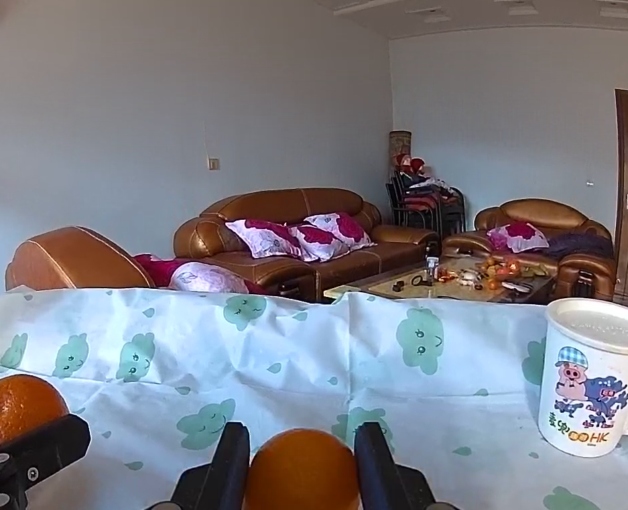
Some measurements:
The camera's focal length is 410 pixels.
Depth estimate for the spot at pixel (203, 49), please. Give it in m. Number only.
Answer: 2.856
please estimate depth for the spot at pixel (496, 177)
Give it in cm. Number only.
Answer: 403.3
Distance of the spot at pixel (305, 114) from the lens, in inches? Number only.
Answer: 145.9
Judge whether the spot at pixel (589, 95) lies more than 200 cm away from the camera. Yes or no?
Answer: yes
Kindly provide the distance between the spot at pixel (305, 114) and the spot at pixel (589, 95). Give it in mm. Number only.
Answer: 2884
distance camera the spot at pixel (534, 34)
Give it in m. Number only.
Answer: 3.501
